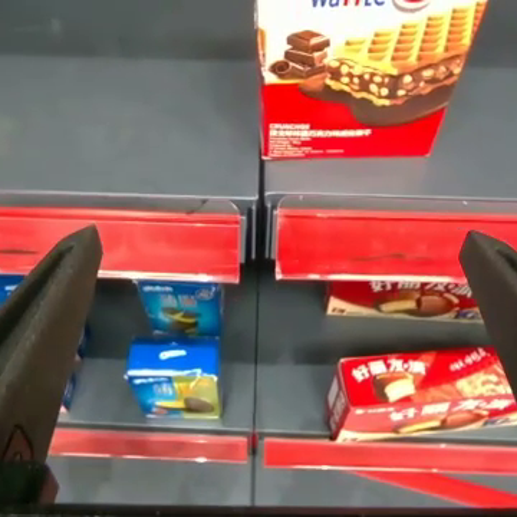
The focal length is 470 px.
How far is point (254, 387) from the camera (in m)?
0.611
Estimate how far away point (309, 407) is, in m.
0.594
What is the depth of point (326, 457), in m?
0.575
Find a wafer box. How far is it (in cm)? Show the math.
Location: (362, 58)
Edges: (262, 79), (457, 79)
Span in the image = 457 - 262 = 195 px
True span ~ 9.5 cm
Depth = focal length * true span / span in the image = 470 * 9.5 / 195 = 22.9 cm
